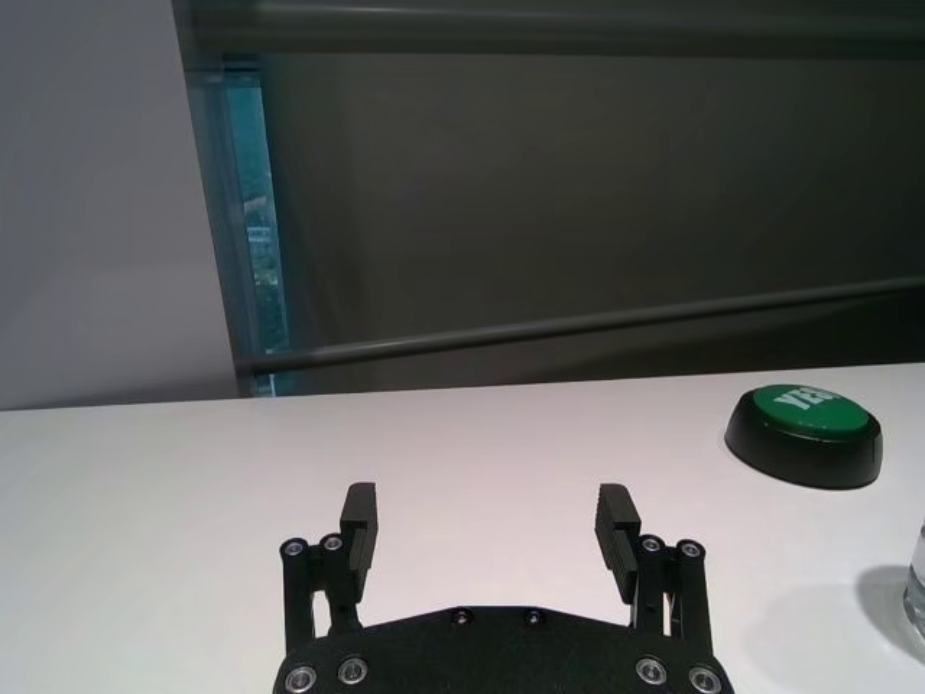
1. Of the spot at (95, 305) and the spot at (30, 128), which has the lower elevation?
spot at (95, 305)
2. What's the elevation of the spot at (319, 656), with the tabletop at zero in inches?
4.6
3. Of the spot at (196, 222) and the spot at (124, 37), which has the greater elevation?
spot at (124, 37)
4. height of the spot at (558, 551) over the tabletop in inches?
0.0
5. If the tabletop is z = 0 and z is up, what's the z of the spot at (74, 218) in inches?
5.9
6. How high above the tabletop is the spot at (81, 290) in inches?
3.7
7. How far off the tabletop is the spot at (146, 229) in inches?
5.5
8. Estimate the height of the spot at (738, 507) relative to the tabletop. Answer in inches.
0.0
